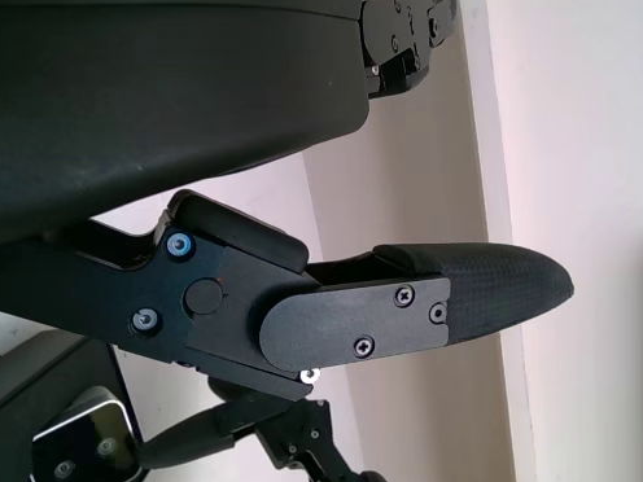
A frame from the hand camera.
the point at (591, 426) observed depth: 68 cm
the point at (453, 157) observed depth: 53 cm
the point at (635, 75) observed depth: 54 cm
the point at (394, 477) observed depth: 64 cm
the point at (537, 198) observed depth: 59 cm
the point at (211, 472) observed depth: 36 cm
